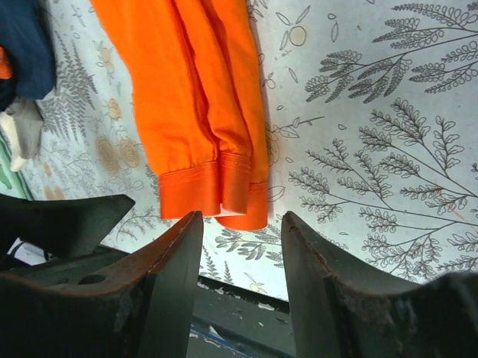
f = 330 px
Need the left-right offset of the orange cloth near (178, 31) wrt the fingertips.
It's 3.4 cm left.
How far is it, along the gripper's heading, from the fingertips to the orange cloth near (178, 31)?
Roughly 9.0 cm ahead of the tips.
